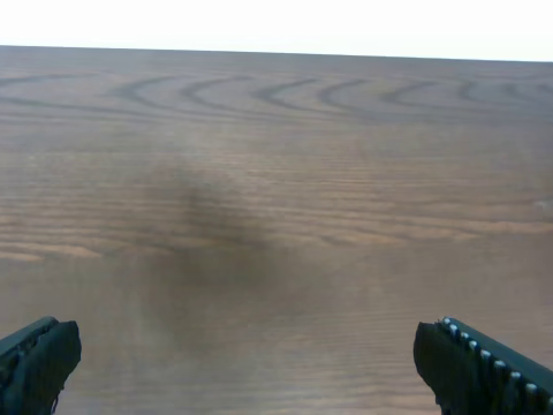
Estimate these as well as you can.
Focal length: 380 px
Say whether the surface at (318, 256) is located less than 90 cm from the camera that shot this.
yes
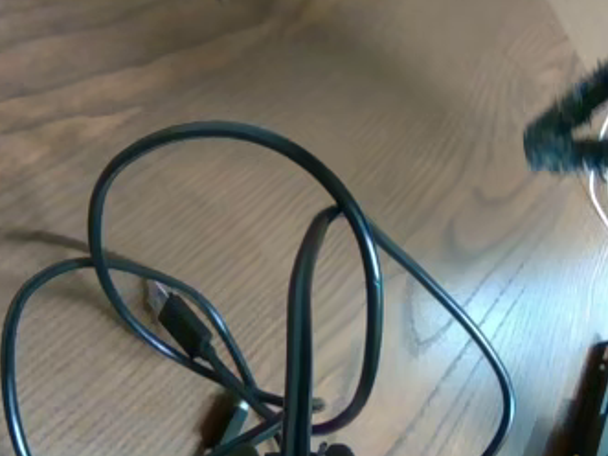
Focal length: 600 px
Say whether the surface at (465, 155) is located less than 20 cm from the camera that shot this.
no
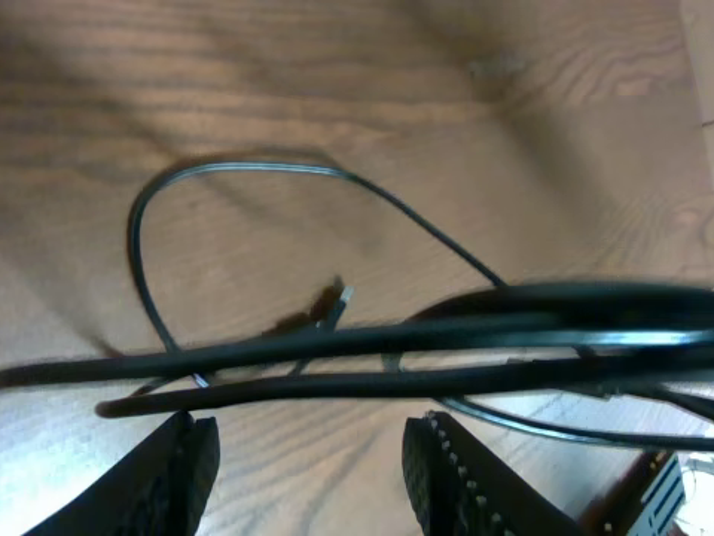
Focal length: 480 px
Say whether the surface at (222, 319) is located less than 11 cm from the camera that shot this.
no
